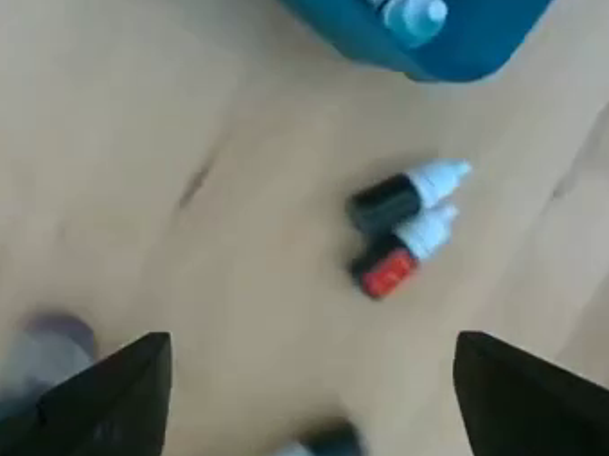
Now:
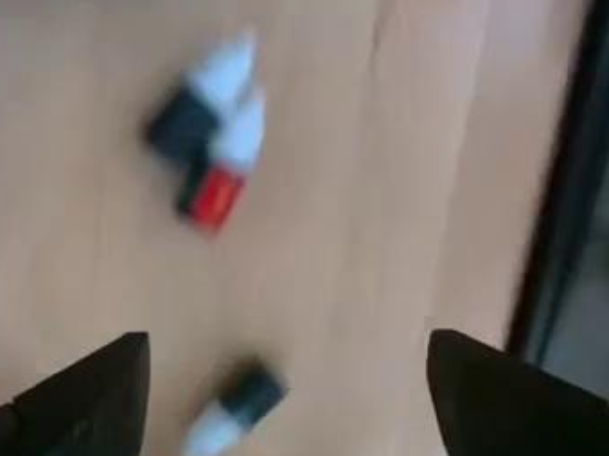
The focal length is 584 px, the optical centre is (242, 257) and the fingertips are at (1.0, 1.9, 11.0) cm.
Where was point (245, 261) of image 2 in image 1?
[386, 334]
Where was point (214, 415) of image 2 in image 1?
[298, 455]
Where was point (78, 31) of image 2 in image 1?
[331, 115]
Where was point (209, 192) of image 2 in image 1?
[384, 268]
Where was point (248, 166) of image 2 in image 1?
[426, 256]
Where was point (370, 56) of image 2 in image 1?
[543, 209]
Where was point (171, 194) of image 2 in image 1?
[349, 260]
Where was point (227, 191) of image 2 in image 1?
[399, 271]
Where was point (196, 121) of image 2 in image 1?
[405, 203]
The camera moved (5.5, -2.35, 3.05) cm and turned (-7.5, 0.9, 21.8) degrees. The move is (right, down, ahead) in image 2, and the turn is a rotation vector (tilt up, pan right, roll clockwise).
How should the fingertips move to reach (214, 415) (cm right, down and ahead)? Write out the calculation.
In image 1: (298, 455)
Lens distortion: small
With the camera's turn undone = (298, 455) rotated by (7.5, -0.9, -21.8) degrees = (340, 343)
Disparity in x = 340 - 214 = 126 px
Pixels from centre = 340 - 242 = 98 px
Depth = (focal length * move right - pixels from centre * move ahead) / disparity = (584 * 5.5 - 98 * 3.05) / 126 = (3212 - 298.9) / 126 = 2913.1 / 126 = 23.1 cm
Right of the camera = (x - centre x) * depth / focal length = (214 - 242) * 23.1 / 584 = -1.1 cm
Down from the camera = (y - centre y) * depth / focal length = (415 - 257) * 23.1 / 584 = 6.2 cm
Offset = (right, down, depth) - fingertips = (-1.1, 6.2, 23.1) - (1.0, 1.9, 11.0) = (-2.1, 4.3, 12.1) cm
Between the fingers? no
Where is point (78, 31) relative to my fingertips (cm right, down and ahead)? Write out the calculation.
In image 1: (331, 115)
Lens distortion: small
With the camera's turn undone = (331, 115) rotated by (7.5, -0.9, -21.8) degrees = (249, 10)
Disparity in x = 249 - 78 = 171 px
Pixels from centre = 249 - 242 = 7 px
Depth = (focal length * move right - pixels from centre * move ahead) / disparity = (584 * 5.5 - 7 * 3.05) / 171 = (3212 - 21.35) / 171 = 3190.65 / 171 = 18.7 cm
Right of the camera = (x - centre x) * depth / focal length = (78 - 242) * 18.7 / 584 = -5.3 cm
Down from the camera = (y - centre y) * depth / focal length = (31 - 257) * 18.7 / 584 = -7.2 cm
Offset = (right, down, depth) - fingertips = (-5.3, -7.2, 18.7) - (1.0, 1.9, 11.0) = (-6.3, -9.1, 7.7) cm
Between the fingers? no
